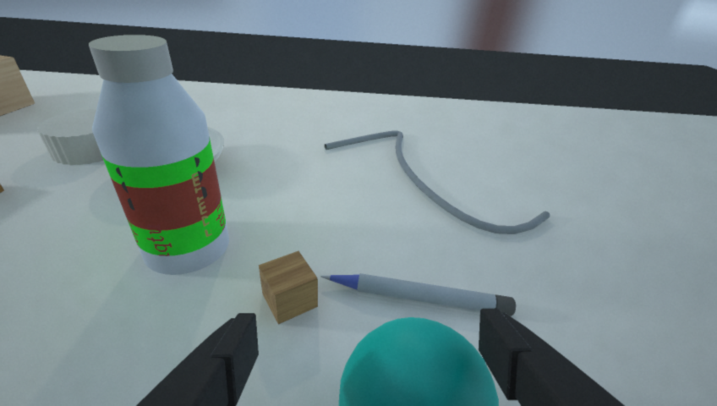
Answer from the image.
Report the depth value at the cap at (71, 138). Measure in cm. 28.6
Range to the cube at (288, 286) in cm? 17.9
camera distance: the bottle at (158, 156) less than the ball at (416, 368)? no
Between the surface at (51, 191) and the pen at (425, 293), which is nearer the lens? pen at (425, 293)
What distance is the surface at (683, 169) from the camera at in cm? 35.8
